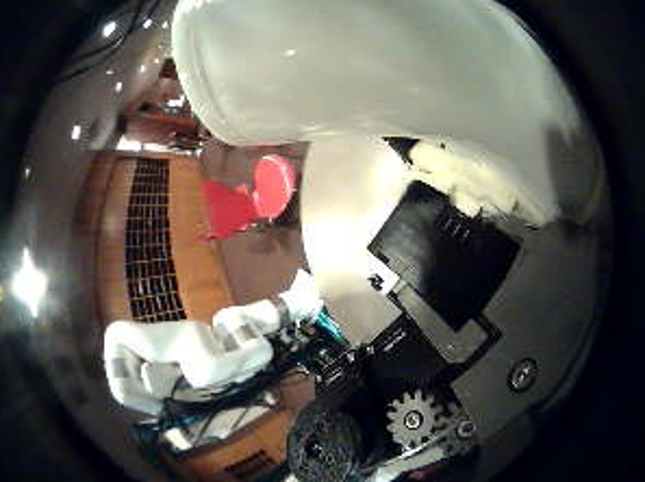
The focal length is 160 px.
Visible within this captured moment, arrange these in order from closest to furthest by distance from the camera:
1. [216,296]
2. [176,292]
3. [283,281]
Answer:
[283,281]
[176,292]
[216,296]

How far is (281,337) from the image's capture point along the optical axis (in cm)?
60.4

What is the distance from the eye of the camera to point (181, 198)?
2.683 meters

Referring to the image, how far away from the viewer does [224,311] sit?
0.358 metres

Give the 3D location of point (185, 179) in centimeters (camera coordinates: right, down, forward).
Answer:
(-309.5, -139.3, 287.4)

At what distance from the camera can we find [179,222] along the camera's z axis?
99.16 inches

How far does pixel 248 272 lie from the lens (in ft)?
7.103

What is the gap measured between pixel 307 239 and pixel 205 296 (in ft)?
9.832

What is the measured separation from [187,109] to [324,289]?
5277 mm

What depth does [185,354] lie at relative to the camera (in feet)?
0.660

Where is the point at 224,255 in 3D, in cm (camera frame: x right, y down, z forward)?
(-175.4, 26.7, 269.2)

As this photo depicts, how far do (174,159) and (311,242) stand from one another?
4584 mm

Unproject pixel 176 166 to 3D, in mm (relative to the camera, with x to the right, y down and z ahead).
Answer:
(-3380, -1736, 2768)

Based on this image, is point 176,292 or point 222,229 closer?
point 222,229

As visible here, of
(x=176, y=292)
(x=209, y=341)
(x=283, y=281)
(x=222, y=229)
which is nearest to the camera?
(x=209, y=341)

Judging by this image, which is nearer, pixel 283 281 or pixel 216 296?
pixel 283 281

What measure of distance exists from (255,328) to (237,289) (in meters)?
2.527

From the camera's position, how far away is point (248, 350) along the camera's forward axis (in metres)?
0.282

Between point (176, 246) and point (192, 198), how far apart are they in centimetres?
116.2

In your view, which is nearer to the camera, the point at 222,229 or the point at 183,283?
the point at 222,229

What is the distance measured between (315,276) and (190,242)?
3.276 m

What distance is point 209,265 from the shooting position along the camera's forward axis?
2732 millimetres

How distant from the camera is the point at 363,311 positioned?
381 millimetres
